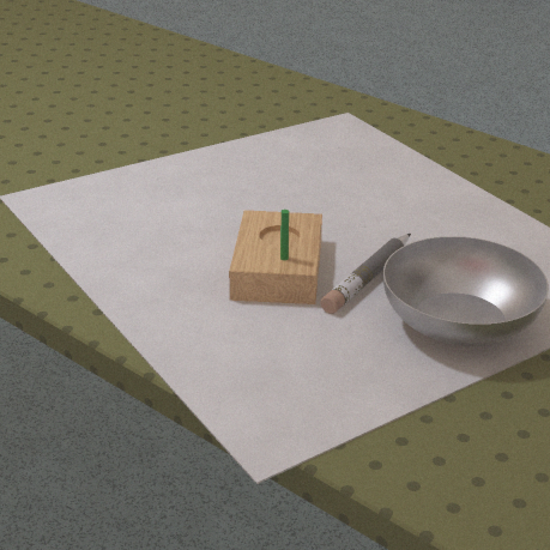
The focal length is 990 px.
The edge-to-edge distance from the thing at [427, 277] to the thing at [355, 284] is 3 centimetres.
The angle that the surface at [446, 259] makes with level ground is 59 deg.
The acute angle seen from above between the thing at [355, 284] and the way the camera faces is 34 deg.
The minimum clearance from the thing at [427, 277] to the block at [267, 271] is 5 centimetres.
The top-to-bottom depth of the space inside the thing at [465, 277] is 4 centimetres.
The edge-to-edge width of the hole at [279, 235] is 3 centimetres.
